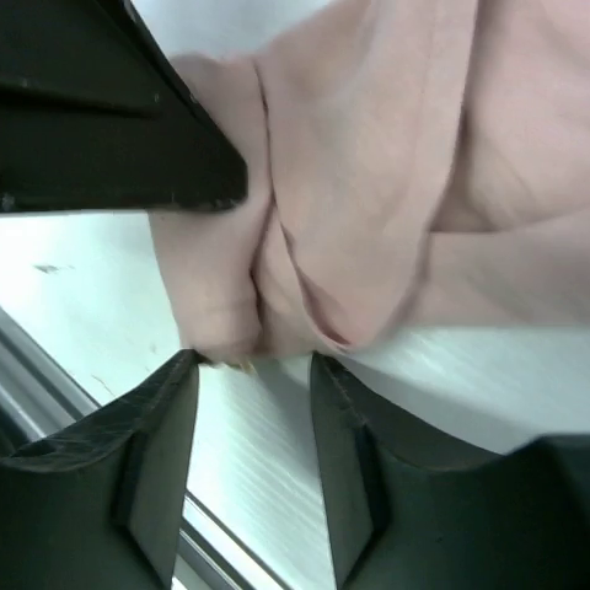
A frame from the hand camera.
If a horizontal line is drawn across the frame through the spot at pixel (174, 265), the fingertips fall below it.
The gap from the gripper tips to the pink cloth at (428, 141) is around 8 cm.
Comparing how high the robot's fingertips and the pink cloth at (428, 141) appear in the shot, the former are lower.
